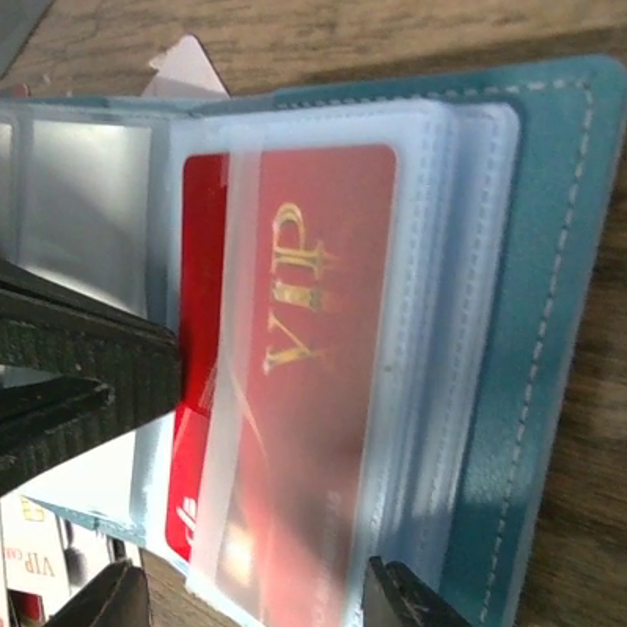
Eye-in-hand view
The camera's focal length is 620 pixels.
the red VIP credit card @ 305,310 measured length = 0.082 meters
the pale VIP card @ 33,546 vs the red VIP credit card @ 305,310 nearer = the red VIP credit card
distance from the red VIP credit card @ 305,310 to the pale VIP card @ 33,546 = 0.124 meters
